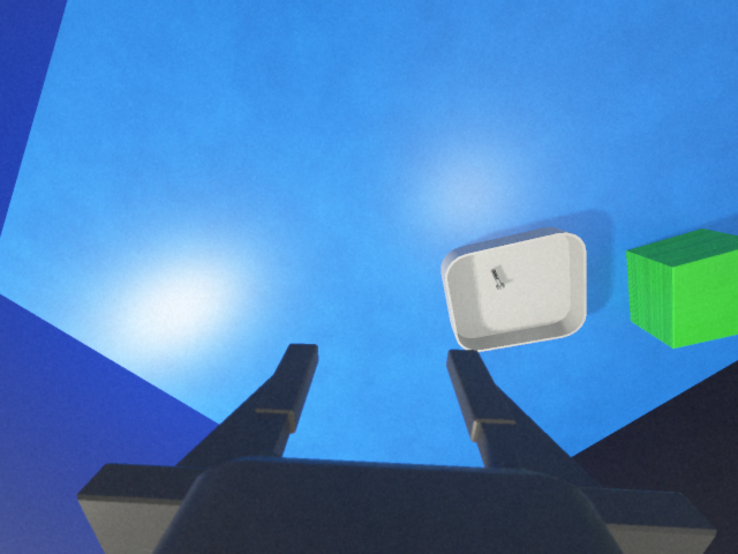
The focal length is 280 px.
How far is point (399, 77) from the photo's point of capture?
0.27 m

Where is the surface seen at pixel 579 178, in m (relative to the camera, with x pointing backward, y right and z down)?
(-0.289, 0.213, -0.100)

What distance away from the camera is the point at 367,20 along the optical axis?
0.834ft

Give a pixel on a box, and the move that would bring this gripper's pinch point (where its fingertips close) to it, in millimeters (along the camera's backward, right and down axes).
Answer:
(685, 287), offset (-171, 290, -15)

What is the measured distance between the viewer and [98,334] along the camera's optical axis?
40.4cm

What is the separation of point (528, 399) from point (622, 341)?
136mm

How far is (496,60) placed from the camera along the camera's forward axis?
258 millimetres

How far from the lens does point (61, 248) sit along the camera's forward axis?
1.177ft

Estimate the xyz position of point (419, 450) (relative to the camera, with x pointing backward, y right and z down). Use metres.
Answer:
(-0.444, 0.078, 0.270)

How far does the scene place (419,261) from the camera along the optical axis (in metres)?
0.33

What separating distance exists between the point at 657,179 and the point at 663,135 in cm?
4.0

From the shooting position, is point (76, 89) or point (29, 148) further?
point (29, 148)

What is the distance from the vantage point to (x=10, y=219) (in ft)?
1.15

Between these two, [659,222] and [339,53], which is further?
[659,222]

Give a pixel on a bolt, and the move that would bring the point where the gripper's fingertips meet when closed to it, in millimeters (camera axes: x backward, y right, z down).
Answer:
(497, 279), offset (-230, 141, -22)

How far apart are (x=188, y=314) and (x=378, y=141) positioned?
0.33m

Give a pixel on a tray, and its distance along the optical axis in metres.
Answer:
(527,293), 0.334 metres

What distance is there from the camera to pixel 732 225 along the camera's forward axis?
0.29 metres

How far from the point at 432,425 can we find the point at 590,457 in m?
0.58

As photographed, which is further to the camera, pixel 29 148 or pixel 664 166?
pixel 29 148
